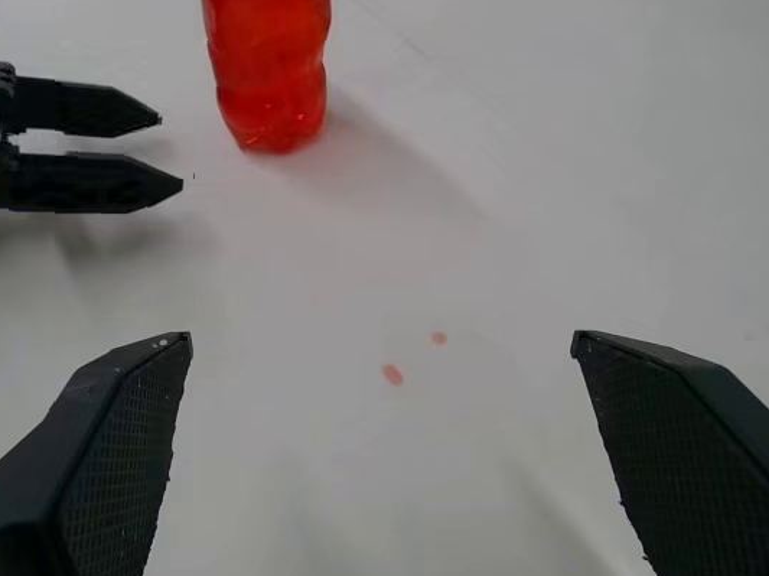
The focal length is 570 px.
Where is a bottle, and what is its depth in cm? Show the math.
Location: (264, 51)
Edge pixels: (208, 51), (323, 51)
Apparent size = 323 - 208 = 115 px
Physical size ~ 6.1 cm
Distance = focal length * physical size / apparent size = 570 * 6.1 / 115 = 30.2 cm
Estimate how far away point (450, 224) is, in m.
0.305
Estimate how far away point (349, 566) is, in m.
0.193
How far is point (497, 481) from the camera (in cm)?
21.0
